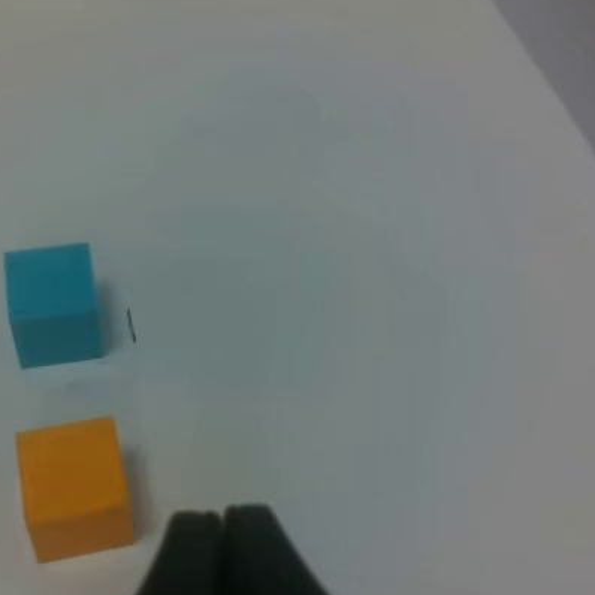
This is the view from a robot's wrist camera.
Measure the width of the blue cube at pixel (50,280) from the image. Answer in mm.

around 39 millimeters

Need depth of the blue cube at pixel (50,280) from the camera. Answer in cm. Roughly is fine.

around 41 centimeters

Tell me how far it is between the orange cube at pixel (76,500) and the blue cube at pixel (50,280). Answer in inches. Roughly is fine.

around 4 inches

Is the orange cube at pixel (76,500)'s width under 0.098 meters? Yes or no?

yes

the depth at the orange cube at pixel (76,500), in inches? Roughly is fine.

around 14 inches

